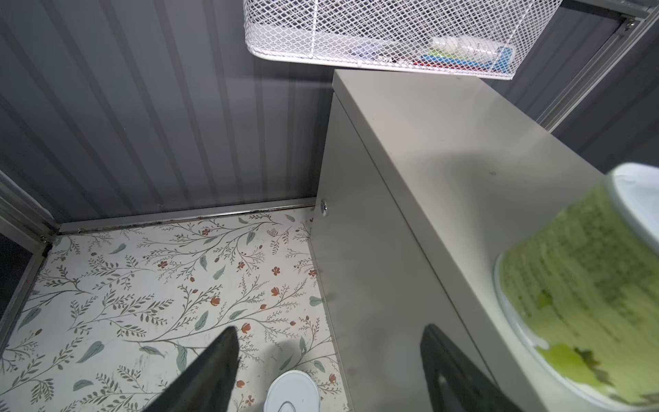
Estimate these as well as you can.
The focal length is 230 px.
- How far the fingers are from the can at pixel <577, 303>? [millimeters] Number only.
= 97
